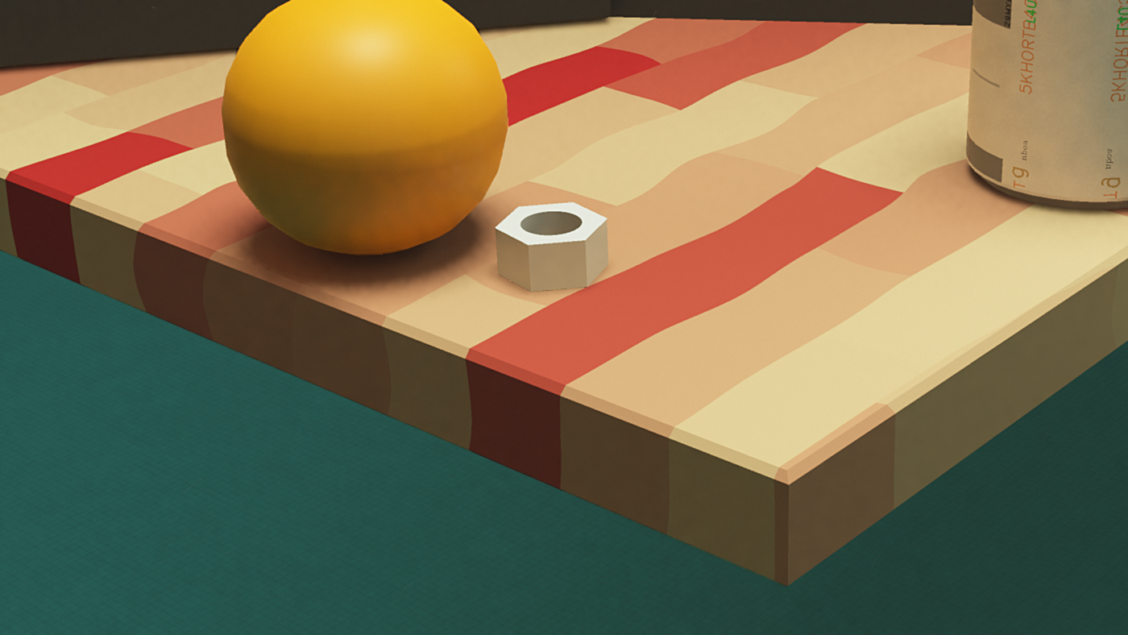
the nut at column 552, row 246 depth (from camera): 2 feet
camera range to the surface at column 151, row 484: 7 feet
the surface at column 403, row 537 camera range: 6 feet
farther from viewpoint the surface at column 1001, row 593 vs the surface at column 993, row 134: the surface at column 1001, row 593
nearer the camera, the surface at column 802, row 523 or the surface at column 126, row 317: the surface at column 802, row 523
